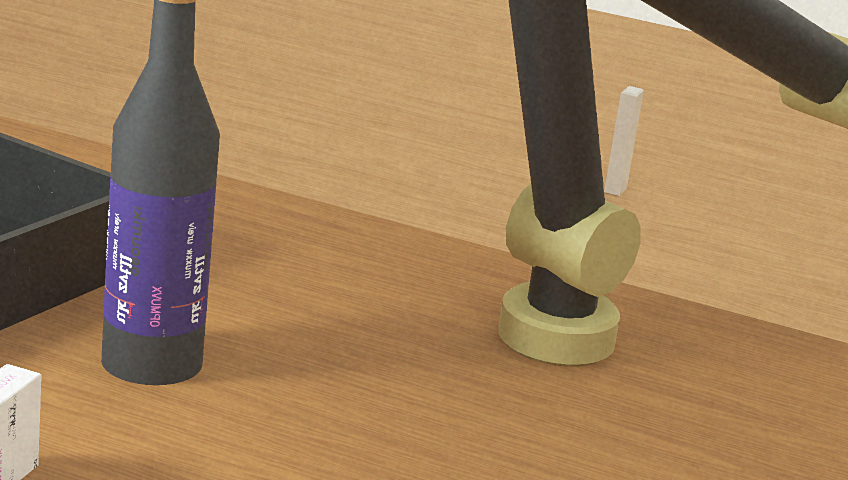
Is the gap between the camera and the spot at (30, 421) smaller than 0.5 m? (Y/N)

N

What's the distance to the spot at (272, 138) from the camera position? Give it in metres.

4.24

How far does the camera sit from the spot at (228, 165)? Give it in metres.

4.04

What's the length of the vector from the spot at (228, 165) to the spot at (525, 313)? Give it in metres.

2.72

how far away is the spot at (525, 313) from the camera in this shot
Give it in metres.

1.38

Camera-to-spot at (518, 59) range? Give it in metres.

1.27

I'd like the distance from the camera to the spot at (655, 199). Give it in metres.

4.16

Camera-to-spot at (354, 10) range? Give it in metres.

5.42

